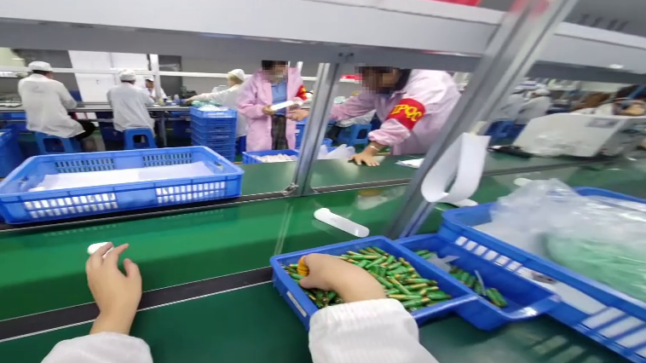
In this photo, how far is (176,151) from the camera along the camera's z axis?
0.94 metres

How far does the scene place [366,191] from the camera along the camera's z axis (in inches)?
67.98

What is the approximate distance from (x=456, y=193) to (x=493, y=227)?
1.021ft

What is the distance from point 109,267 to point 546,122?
8.927ft

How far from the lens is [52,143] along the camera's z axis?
2.52 metres

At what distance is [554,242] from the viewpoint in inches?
27.58

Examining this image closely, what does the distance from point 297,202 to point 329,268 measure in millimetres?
589

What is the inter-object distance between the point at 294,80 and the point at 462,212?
169.3cm

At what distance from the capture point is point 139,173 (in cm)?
83.8

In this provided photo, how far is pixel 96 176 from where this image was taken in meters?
0.75

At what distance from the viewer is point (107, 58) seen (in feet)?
11.66

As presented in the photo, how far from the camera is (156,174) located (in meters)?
0.88

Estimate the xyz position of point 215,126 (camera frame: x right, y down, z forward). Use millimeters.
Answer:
(-1212, -870, 2989)

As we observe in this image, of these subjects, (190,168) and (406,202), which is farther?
(190,168)

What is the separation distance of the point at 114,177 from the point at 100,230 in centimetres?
34.0

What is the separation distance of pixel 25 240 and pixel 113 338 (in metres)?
0.52

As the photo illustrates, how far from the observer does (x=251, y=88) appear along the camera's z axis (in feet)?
5.99

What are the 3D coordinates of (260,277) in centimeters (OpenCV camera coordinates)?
(-10.6, 22.7, 45.1)

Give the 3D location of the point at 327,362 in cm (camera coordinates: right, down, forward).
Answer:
(0.7, 22.6, 24.4)
